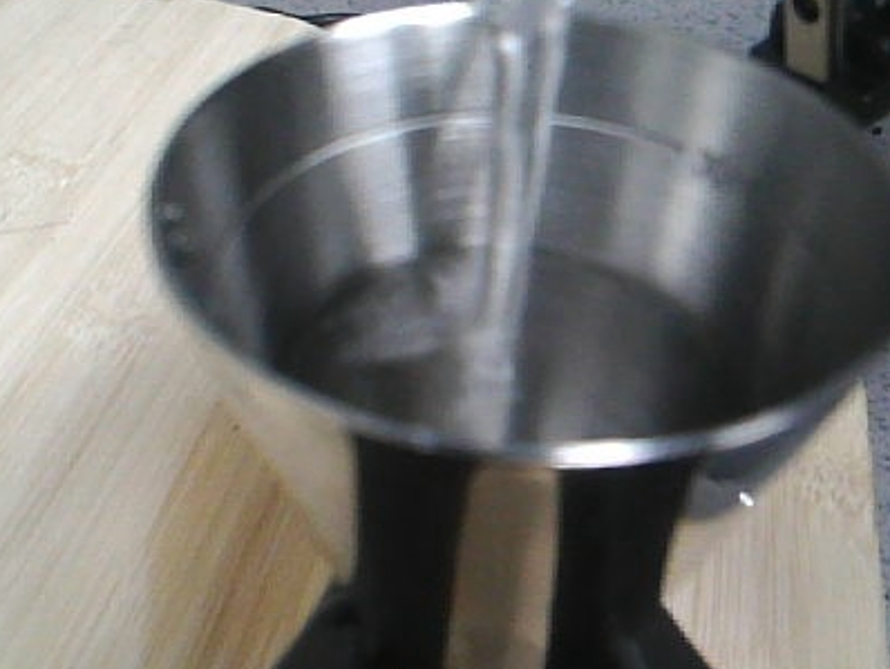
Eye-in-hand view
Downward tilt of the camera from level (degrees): 43
